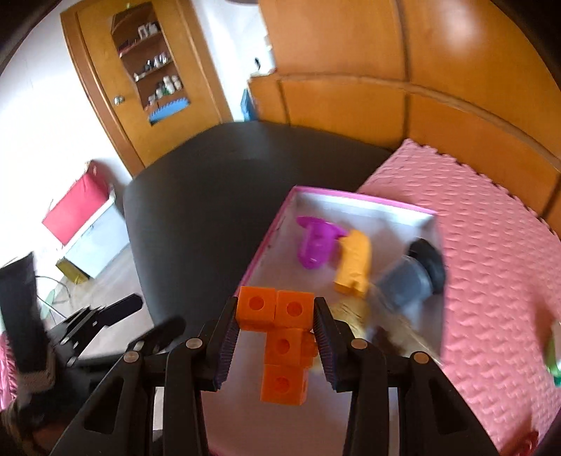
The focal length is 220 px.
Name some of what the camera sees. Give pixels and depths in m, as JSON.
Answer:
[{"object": "purple peg", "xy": [316, 242], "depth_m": 0.205}, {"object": "dark wheeled toy", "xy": [414, 277], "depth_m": 0.147}, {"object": "pink box", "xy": [270, 232], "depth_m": 0.231}]

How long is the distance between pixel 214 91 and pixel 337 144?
1.614 m

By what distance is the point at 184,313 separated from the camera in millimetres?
255

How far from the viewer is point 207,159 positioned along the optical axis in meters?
0.560

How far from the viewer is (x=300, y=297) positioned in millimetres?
107

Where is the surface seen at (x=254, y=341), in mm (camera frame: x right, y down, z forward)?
(-20, 90, 187)

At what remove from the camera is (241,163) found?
1.600 feet

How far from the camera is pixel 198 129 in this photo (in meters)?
1.597

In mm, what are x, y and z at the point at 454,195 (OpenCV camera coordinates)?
(281, -78, 247)

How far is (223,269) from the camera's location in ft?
0.935

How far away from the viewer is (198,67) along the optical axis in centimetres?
124.2

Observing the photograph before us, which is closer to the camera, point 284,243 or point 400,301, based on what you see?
point 400,301

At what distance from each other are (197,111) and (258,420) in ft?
6.491

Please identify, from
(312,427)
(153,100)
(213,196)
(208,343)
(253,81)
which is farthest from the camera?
(153,100)

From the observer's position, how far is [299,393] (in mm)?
89

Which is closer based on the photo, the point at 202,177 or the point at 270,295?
the point at 270,295

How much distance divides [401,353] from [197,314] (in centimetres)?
22.9

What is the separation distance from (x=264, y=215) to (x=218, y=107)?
1757mm
